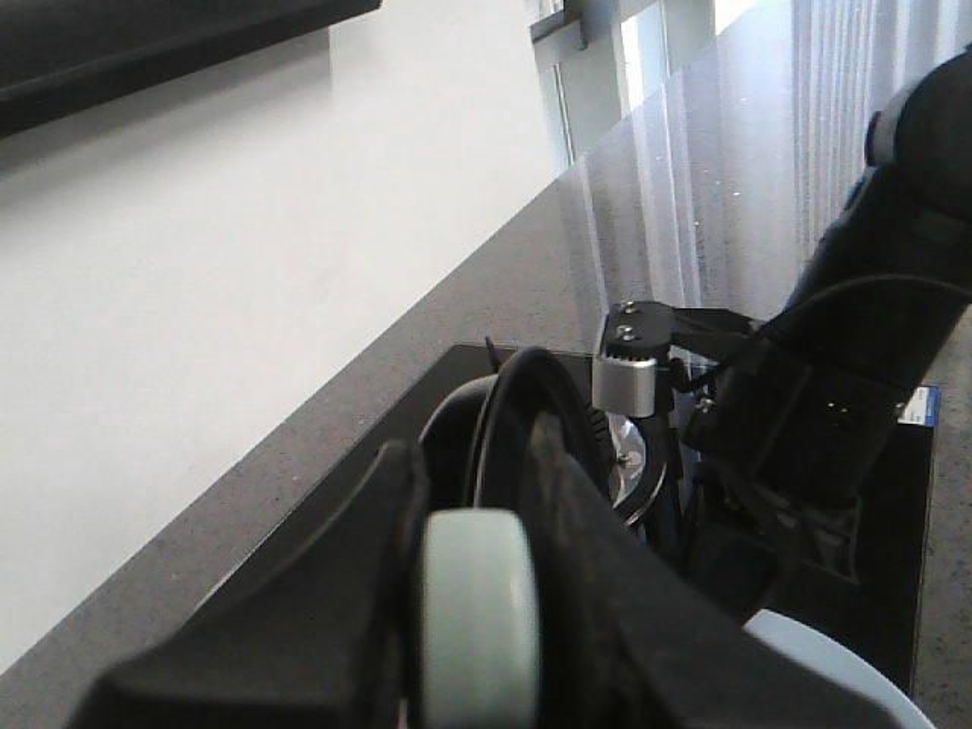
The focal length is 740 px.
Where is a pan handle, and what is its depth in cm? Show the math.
Position in the image: (479, 669)
Endpoints: (419, 618), (539, 618)
Span in the image = 539 - 419 = 120 px
Physical span ≈ 1.4 cm
Distance from the camera = focal length * physical span / span in the image = 740 * 1.4 / 120 = 8.6 cm
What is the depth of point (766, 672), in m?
0.065
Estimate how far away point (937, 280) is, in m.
0.259
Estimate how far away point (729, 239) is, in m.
0.826
